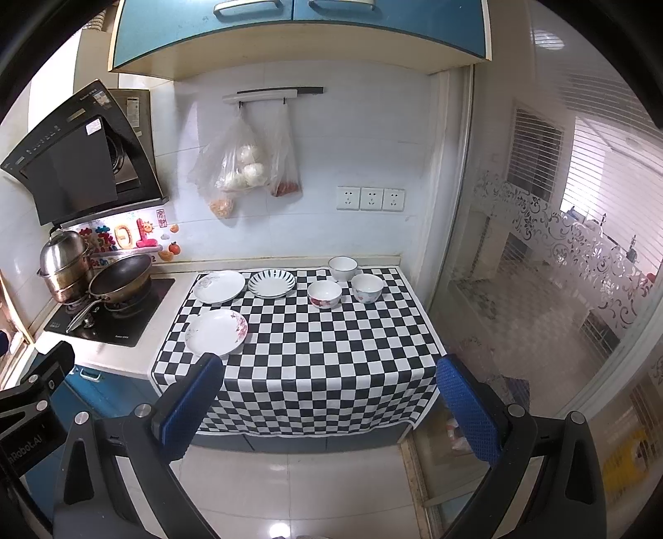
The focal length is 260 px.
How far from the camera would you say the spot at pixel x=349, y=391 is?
Approximately 62.2 centimeters
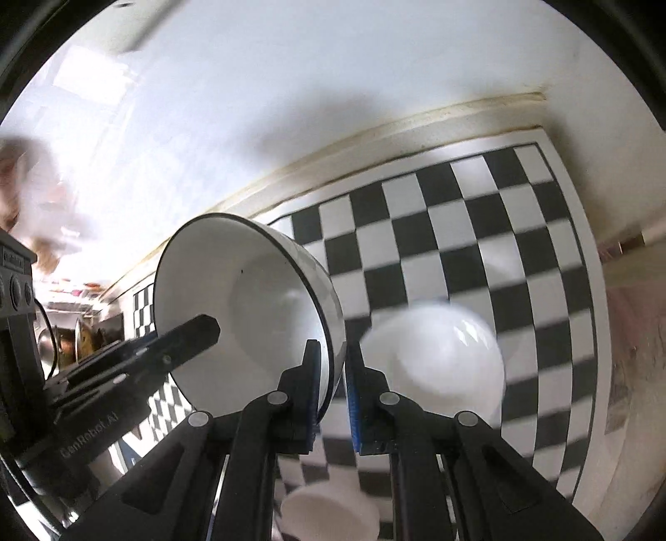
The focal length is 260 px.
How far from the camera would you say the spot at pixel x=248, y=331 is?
Approximately 15.1 centimeters
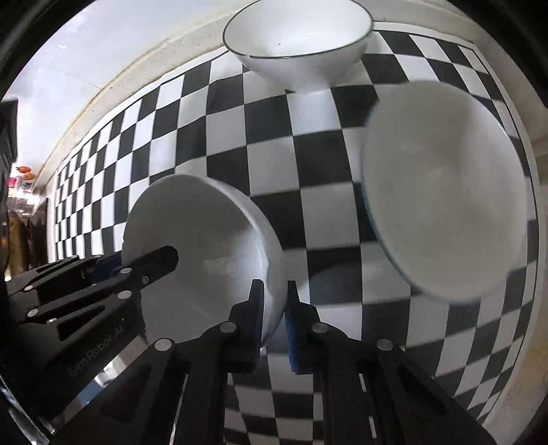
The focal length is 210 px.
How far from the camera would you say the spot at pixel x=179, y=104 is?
Approximately 18.5 centimeters
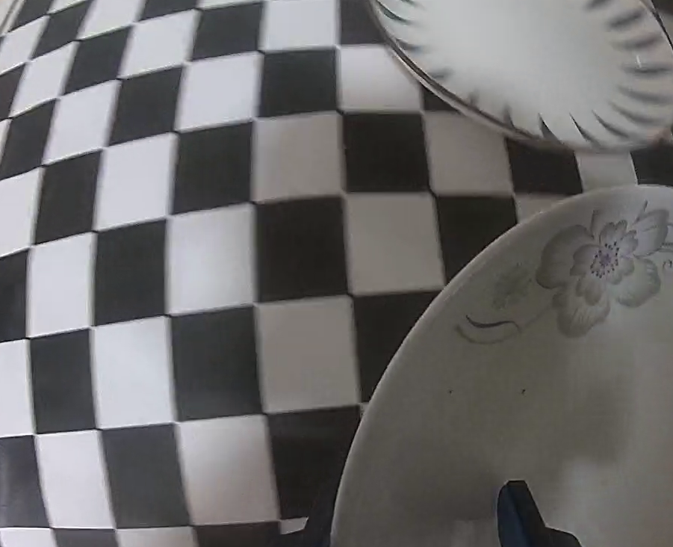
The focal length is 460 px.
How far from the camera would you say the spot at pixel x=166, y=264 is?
Approximately 18.6 centimeters
